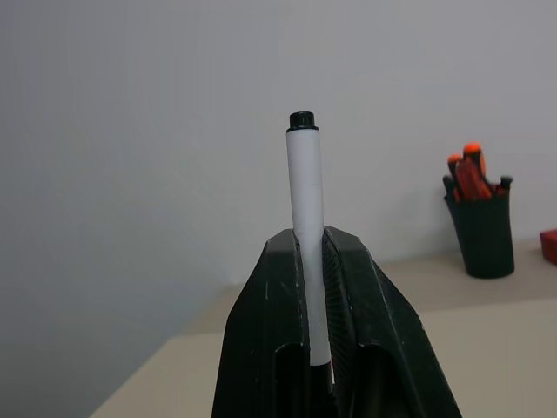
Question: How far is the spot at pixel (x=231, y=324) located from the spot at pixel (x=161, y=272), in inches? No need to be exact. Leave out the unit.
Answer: 31

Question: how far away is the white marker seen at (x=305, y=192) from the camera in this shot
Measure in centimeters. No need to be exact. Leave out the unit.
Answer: 10

